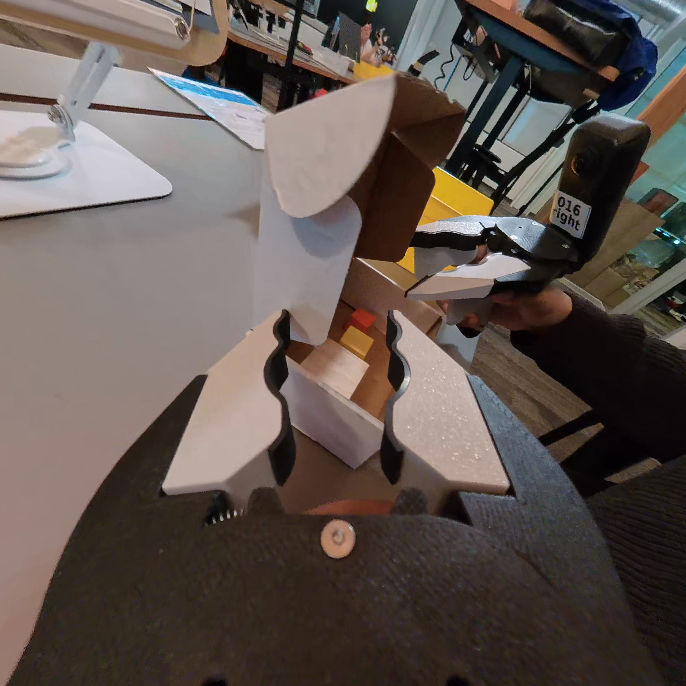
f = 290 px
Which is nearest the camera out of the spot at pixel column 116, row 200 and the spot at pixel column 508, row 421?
the spot at pixel column 508, row 421
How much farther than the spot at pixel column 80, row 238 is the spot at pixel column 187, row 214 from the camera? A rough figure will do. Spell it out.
eight centimetres
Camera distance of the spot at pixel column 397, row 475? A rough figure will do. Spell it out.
eight centimetres
